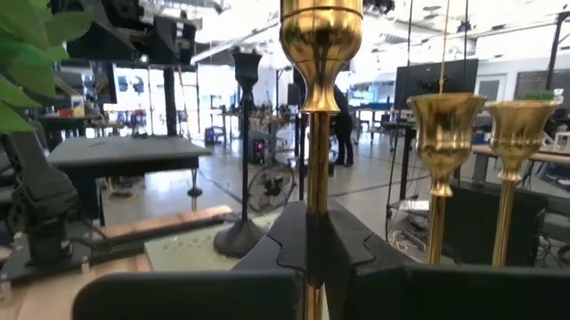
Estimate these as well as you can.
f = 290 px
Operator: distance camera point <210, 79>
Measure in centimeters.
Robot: Approx. 522.5 centimeters
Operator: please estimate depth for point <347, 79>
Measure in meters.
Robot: Approx. 5.562 meters
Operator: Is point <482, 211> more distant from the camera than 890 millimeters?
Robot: Yes
